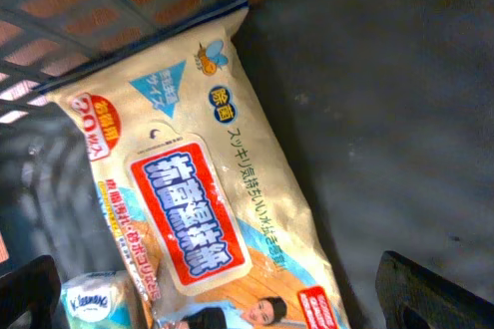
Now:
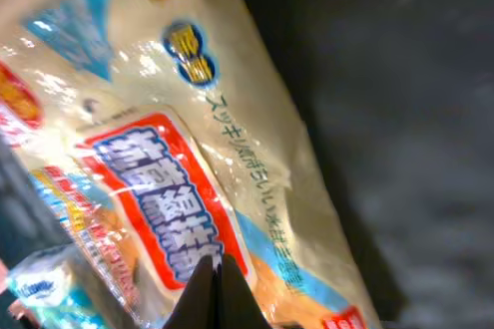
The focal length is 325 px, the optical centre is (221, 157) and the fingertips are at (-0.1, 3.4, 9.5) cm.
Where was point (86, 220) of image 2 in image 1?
[124, 229]
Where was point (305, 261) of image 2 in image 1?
[287, 248]
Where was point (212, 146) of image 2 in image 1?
[225, 166]
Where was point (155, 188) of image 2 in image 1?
[179, 203]
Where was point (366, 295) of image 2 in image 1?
[331, 276]
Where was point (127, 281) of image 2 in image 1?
[150, 279]
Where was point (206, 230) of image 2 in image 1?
[214, 233]
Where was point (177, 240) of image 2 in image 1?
[193, 242]
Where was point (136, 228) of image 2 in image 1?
[162, 234]
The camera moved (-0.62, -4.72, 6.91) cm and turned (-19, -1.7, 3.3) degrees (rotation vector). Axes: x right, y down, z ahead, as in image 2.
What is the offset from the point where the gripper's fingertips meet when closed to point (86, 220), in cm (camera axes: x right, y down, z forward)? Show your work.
Match in image 1: (124, 229)
Lens distortion: small
With the camera's turn undone = (124, 229) rotated by (19, 1.7, -3.3) degrees = (137, 125)
Parallax in y = 125 − 220 = -95 px
Pixels from centre = 125 − 157 = -32 px
Depth = (focal length × move down − pixels from centre × move ahead) / parallax = (325 × (-4.72) − (-32) × 6.91) / (-95) = (-1534 − (-221.12)) / (-95) = -1312.88 / (-95) = 13.8 cm
Right of the camera = (x − centre x) × depth / focal length = (86 − 221) × 13.8 / 325 = -5.7 cm
Down from the camera = (y − centre y) × depth / focal length = (220 − 157) × 13.8 / 325 = 2.7 cm
Offset = (right, down, depth) − fingertips = (-5.7, 2.7, 13.8) − (-0.1, 3.4, 9.5) = (-5.6, -0.7, 4.3) cm
Is that point where the fingertips would close? no
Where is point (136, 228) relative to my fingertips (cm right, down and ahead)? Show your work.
Match in image 1: (162, 234)
Lens distortion: small
With the camera's turn undone = (162, 234) rotated by (19, 1.7, -3.3) degrees = (175, 128)
Parallax in y = 128 − 228 = -100 px
Pixels from centre = 128 − 157 = -29 px
Depth = (focal length × move down − pixels from centre × move ahead) / parallax = (325 × (-4.72) − (-29) × 6.91) / (-100) = (-1534 − (-200.39)) / (-100) = -1333.61 / (-100) = 13.3 cm
Right of the camera = (x − centre x) × depth / focal length = (136 − 221) × 13.3 / 325 = -3.5 cm
Down from the camera = (y − centre y) × depth / focal length = (228 − 157) × 13.3 / 325 = 2.9 cm
Offset = (right, down, depth) − fingertips = (-3.5, 2.9, 13.3) − (-0.1, 3.4, 9.5) = (-3.4, -0.5, 3.8) cm
Is that point where the fingertips would close? no
